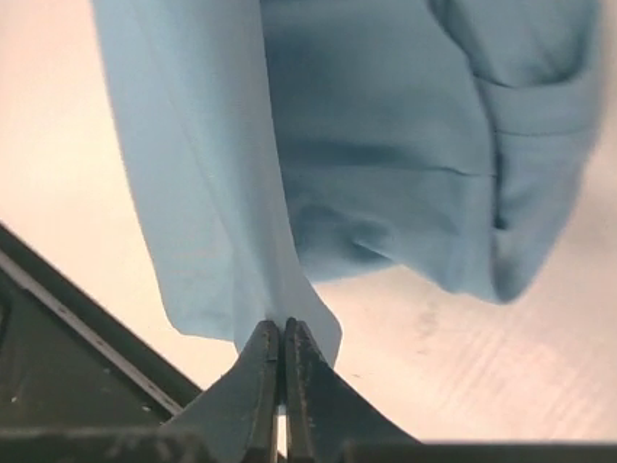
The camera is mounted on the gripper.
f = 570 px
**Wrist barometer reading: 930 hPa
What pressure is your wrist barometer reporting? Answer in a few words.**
930 hPa

**What's the 3D distance point (163, 179) to the spot at (375, 113) in cm?**
13.0

**Could you estimate how far point (578, 206) is from the camera in cm?**
22.8

**From where this photo was taken, how far away is the spot at (375, 113) in cm?**
26.3

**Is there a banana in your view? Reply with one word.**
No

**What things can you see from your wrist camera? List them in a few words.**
Blue cloth, gripper fingers, pale surface, dark edge

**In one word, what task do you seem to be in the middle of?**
Folding

